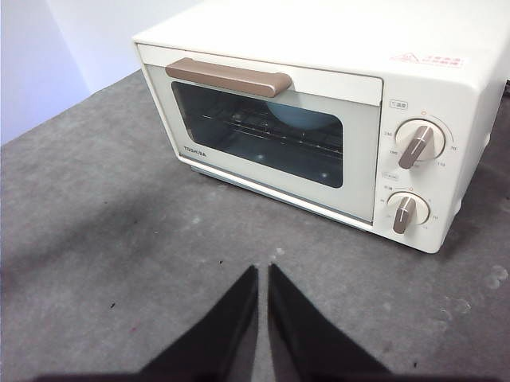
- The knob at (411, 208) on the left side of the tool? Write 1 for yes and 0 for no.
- 0
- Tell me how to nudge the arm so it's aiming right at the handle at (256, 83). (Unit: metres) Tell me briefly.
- 0.005 m to the left and 0.046 m up.
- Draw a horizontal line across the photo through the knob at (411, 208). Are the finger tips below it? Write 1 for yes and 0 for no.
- 1.
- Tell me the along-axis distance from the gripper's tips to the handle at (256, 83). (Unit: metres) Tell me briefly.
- The handle at (256, 83): 0.216 m.
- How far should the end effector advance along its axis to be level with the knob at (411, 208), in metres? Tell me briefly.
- 0.180 m in the pointing direction.
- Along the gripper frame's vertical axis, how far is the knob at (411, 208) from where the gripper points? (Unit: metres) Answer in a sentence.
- You'd move 0.056 m down.
